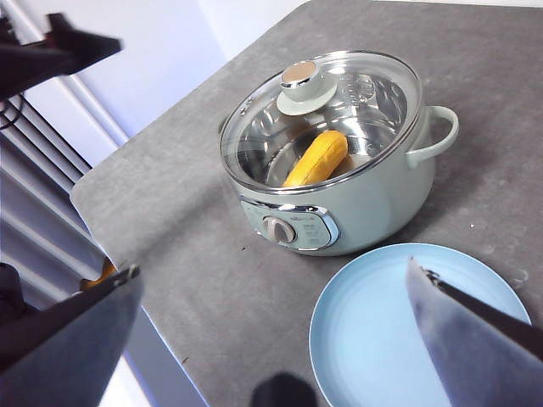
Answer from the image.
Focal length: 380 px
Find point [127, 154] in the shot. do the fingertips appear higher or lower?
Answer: In the shot, the fingertips appear lower than point [127, 154].
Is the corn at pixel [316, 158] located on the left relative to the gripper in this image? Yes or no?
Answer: No.
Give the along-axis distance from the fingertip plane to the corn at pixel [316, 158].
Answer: About 13.7 inches, forward only.
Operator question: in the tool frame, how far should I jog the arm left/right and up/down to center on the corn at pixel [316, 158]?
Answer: Shift 1.9 inches to the right and 1.9 inches down.
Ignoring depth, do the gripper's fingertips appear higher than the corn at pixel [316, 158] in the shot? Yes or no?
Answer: No.
